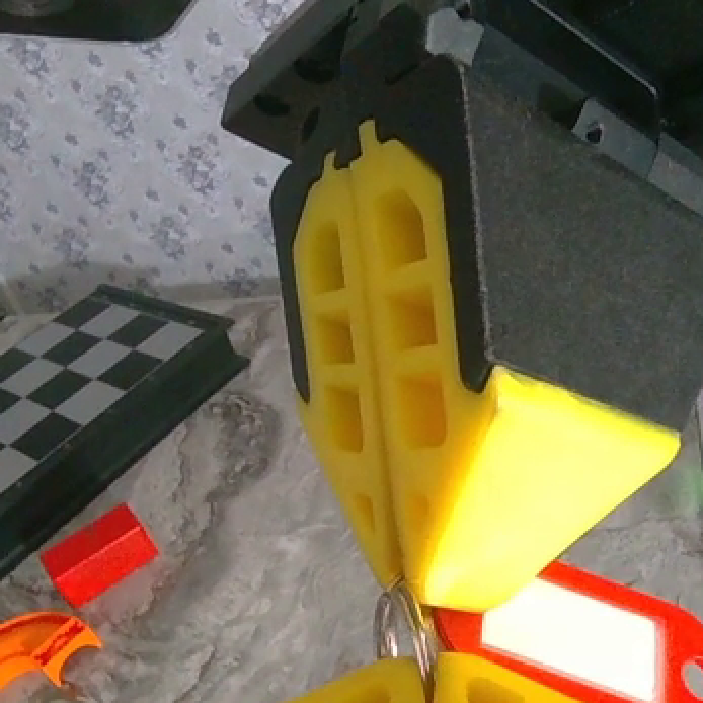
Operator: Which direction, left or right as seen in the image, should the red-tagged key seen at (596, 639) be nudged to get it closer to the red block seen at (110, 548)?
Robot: Left.
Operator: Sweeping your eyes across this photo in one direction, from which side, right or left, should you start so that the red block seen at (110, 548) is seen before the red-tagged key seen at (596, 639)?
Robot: Left.
